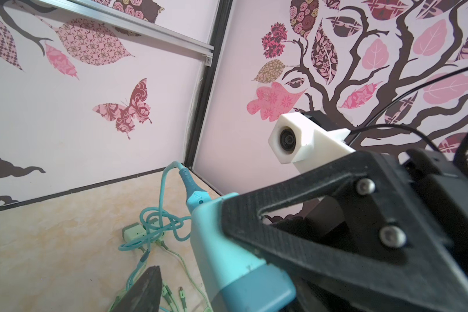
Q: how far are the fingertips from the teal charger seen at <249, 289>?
31 mm
